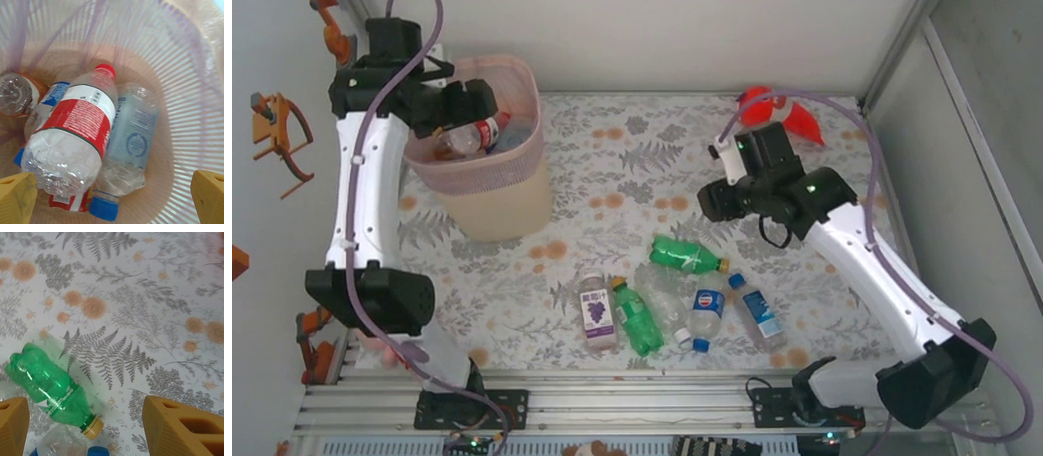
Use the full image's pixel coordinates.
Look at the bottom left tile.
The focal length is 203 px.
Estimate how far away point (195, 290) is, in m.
0.361
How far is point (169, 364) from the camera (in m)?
0.331
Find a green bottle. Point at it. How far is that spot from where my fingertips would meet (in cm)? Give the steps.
Where the fingertips would meet: at (85, 406), depth ≈ 9.4 cm
Green bottle: at (48, 389), depth ≈ 26.7 cm
Forward = object depth - fingertip depth = 26.7 - 9.4 = 17.3 cm
Right of the fingertips ≈ -4.8 cm
Down from the fingertips ≈ 4.1 cm
Distance = √(forward² + right² + down²) = √(17.3² + (-4.8)² + 4.1²) = 18.4 cm
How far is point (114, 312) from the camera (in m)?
0.353
